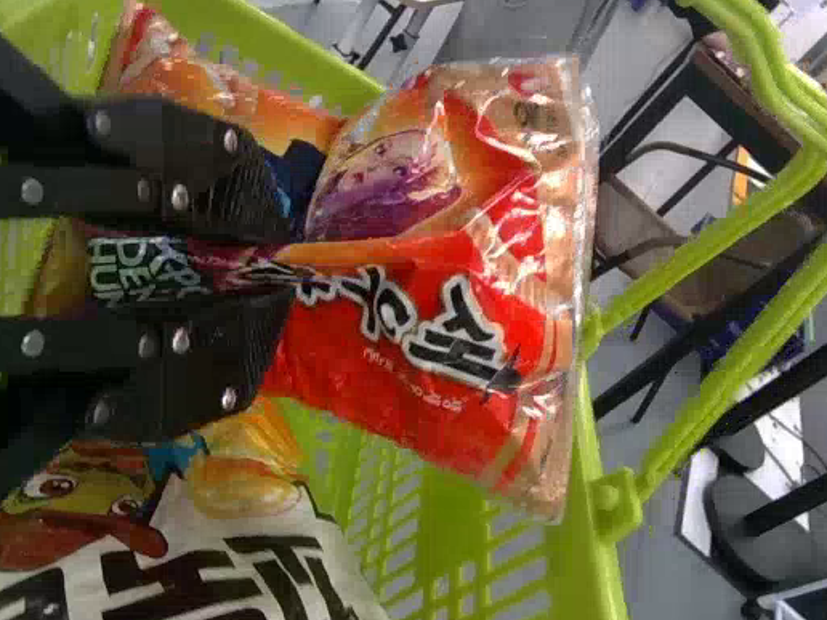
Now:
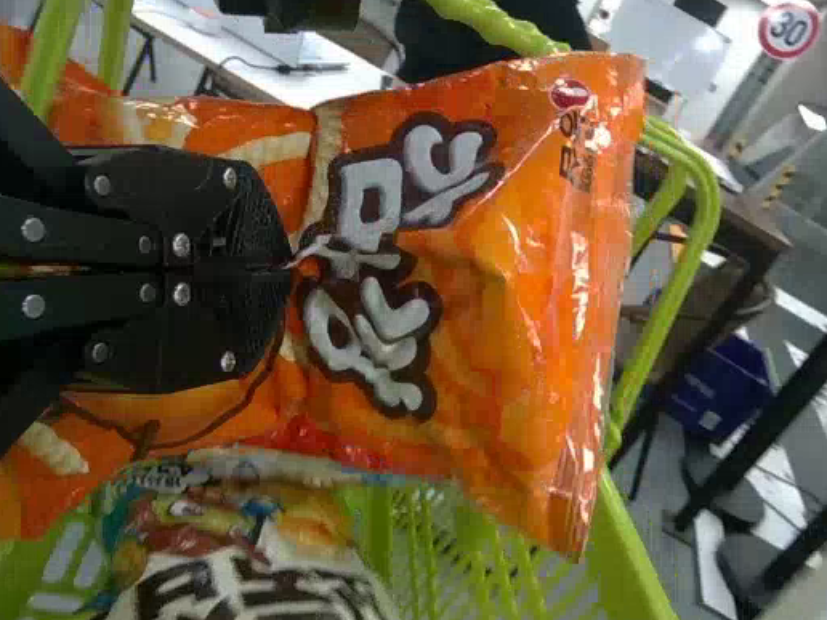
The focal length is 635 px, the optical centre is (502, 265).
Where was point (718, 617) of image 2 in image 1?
[694, 551]
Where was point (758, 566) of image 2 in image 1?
[745, 510]
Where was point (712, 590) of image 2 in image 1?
[692, 525]
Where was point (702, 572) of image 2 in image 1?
[687, 506]
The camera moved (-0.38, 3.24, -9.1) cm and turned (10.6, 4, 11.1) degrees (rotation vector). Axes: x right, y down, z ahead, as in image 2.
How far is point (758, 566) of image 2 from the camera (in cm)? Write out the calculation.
In image 1: (745, 510)
Lens distortion: small
Corrected for the turn = (745, 510) rotated by (-10.6, -4, -11.1) degrees = (770, 594)
Parallax in y = 594 - 566 = 28 px
Pixels from centre = 594 - 265 = 329 px
Depth = (focal length * move down - pixels from centre * move ahead) / parallax = (635 * 3.24 - 329 * (-9.1)) / 28 = (2057.4 - (-2993.9)) / 28 = 5051.3 / 28 = 180.4 cm
